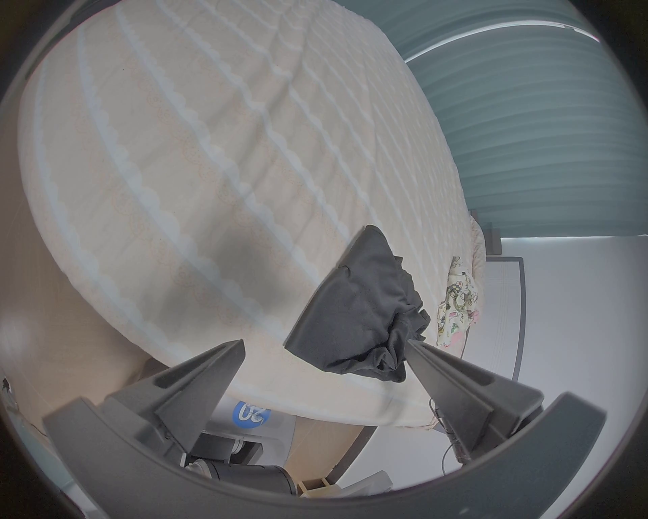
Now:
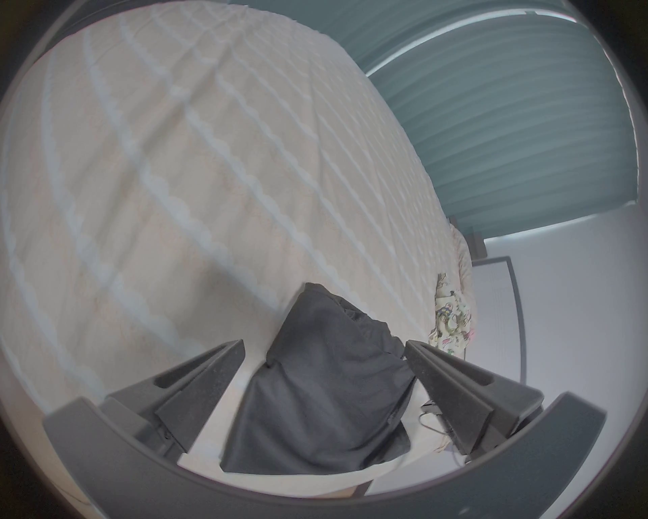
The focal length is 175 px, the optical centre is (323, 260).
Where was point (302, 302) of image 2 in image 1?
[366, 237]
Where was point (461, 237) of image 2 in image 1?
[479, 230]
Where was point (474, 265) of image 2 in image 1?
[488, 259]
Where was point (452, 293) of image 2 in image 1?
[463, 273]
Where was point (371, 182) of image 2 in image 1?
[408, 165]
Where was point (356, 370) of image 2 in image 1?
[390, 300]
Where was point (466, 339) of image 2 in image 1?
[470, 317]
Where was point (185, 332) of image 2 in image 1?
[294, 240]
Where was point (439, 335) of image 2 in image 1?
[448, 307]
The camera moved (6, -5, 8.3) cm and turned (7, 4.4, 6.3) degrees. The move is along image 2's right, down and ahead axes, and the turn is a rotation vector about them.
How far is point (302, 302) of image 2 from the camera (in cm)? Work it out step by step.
Same point in image 1: (366, 237)
Lens distortion: small
With the camera's turn undone = (366, 237) rotated by (-7, -4.4, -6.3) degrees = (350, 255)
Disparity in x = 350 - 302 = 48 px
Pixels from centre = 350 - 323 = 27 px
Depth = (focal length × move right - pixels from centre × move ahead) / disparity = (175 × 6 - 27 × 8.3) / 48 = (1050 - 224.1) / 48 = 825.9 / 48 = 17.2 cm
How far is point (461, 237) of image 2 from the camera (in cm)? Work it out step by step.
Same point in image 1: (479, 230)
Lens distortion: too large to triangulate
Depth ≈ 111.8 cm
